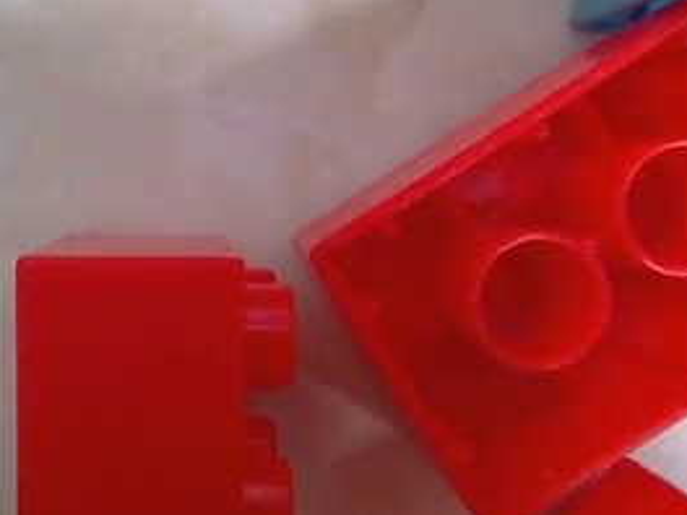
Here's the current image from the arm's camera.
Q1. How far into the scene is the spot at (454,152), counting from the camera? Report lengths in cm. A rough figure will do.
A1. 10 centimetres

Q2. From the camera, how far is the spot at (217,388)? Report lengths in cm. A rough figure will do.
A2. 9 centimetres

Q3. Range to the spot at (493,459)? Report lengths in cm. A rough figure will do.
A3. 10 centimetres

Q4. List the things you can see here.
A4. Red toy bricks, part of a blue object, a pale surface

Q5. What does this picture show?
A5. It is a close-up of red plastic toy bricks lying on a pale surface, with a bit of something blue at the top edge.

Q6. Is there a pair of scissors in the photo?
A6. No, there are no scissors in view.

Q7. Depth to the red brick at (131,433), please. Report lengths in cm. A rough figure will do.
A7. 8 centimetres

